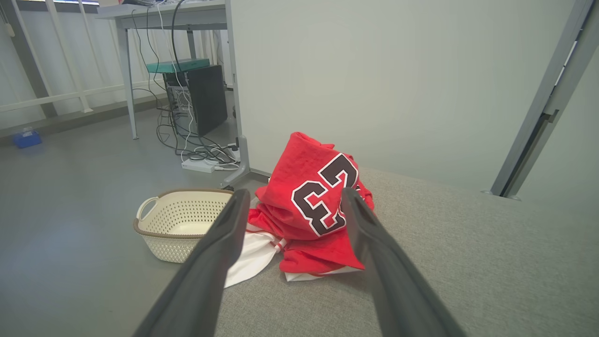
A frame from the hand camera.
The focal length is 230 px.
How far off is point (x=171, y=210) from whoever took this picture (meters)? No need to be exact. 0.85m
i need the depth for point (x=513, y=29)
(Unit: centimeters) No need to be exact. 52cm
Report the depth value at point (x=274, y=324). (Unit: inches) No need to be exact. 9in
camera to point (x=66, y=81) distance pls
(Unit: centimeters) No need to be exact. 191cm
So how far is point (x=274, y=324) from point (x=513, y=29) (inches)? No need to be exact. 32in
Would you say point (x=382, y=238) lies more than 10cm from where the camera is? no
